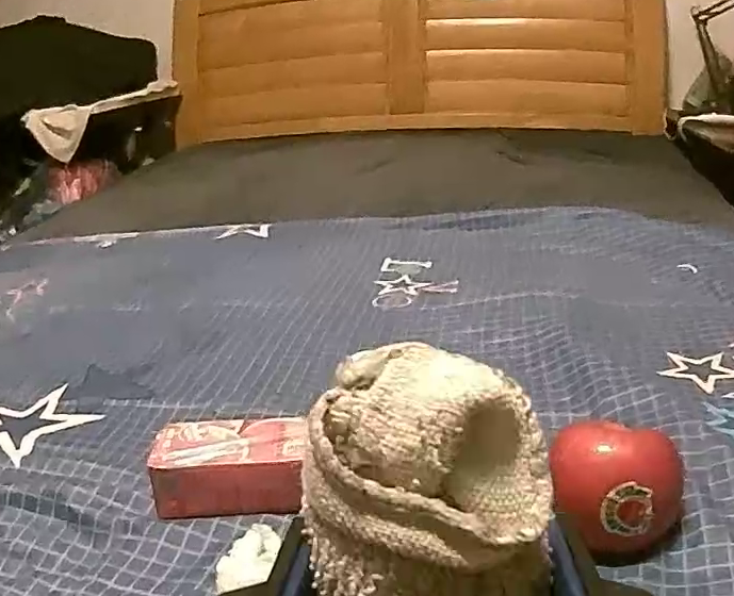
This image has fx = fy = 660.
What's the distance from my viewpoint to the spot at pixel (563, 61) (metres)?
1.75

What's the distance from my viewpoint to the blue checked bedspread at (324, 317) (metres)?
0.67

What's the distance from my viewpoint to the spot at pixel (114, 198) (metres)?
1.47

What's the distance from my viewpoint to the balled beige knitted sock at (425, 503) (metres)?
0.09

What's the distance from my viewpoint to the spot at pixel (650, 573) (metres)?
0.29

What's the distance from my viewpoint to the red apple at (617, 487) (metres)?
0.30

